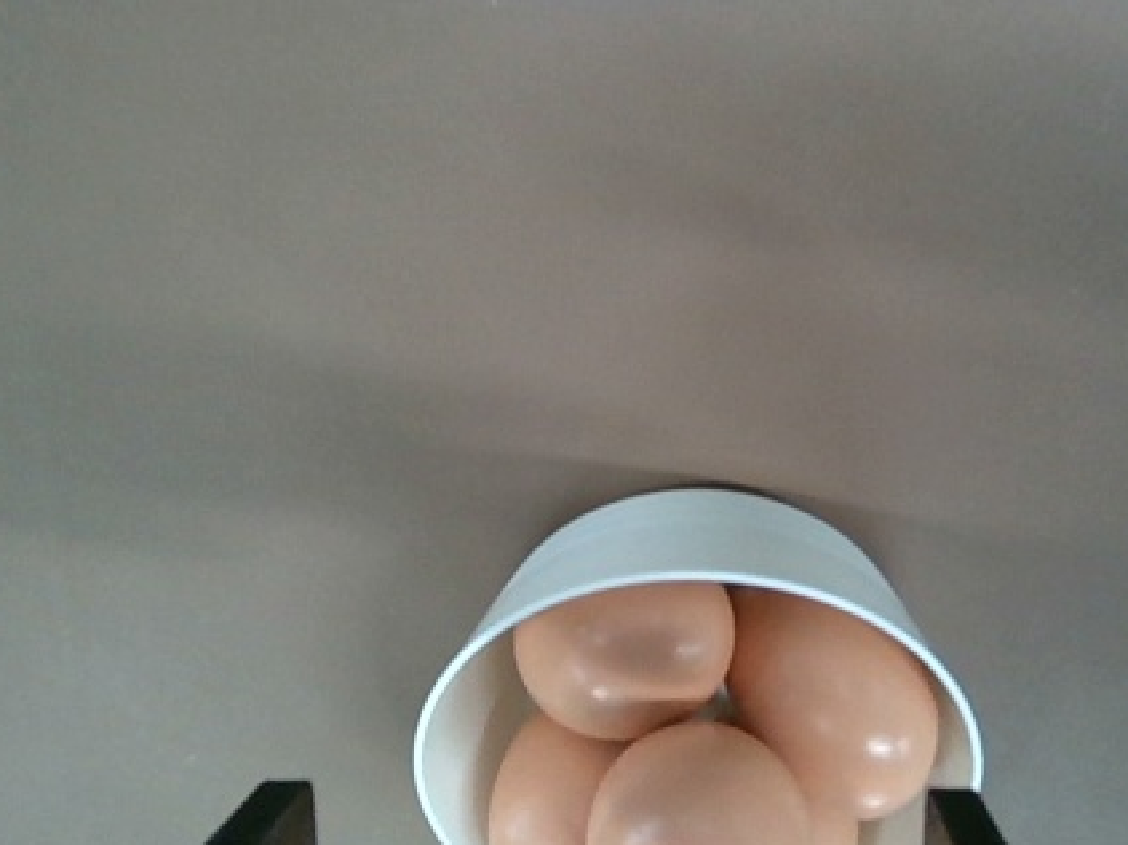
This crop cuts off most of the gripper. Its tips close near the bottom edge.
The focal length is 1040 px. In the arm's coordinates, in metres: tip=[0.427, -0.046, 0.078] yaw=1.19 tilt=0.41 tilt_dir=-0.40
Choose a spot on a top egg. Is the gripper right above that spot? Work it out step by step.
Top egg: at (698, 835)
Spot straight below the gripper: (640, 649)
Offset right in the image ≈ 0.011 m
Offset up in the image ≈ -0.019 m
Image right, in the arm's axes = (cos(yaw), sin(yaw)) = (cos(1.19), sin(1.19)) = (0.372, 0.928)
Image up, in the arm's axes = (-sin(yaw), cos(yaw)) = (-0.928, 0.372)
Move = offset right × image right + offset up × image up = 0.011 × (0.372, 0.928) + (-0.019) × (-0.928, 0.372) = (0.022, 0.003) m
New position = tip + move = (0.427, -0.046) + (0.022, 0.003) = (0.449, -0.043) m
Length of the move = √(0.022² + 0.003²) = 0.022 m
Lined up (within 0.02 m)? 0.022 ≥ 0.02, so no
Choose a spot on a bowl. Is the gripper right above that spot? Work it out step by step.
Bowl: at (637, 549)
Spot straight below the gripper: (640, 649)
Offset right in the image ≈ -0.001 m
Offset up in the image ≈ 0.015 m
Image right, in the arm's axes = (cos(yaw), sin(yaw)) = (cos(1.19), sin(1.19)) = (0.372, 0.928)
Image up, in the arm's axes = (-sin(yaw), cos(yaw)) = (-0.928, 0.372)
Move = offset right × image right + offset up × image up = -0.001 × (0.372, 0.928) + 0.015 × (-0.928, 0.372) = (-0.014, 0.005) m
New position = tip + move = (0.427, -0.046) + (-0.014, 0.005) = (0.413, -0.041) m
Length of the move = √((-0.014)² + 0.005²) = 0.015 m
Lined up (within 0.02 m)? 0.015 < 0.02, so yes
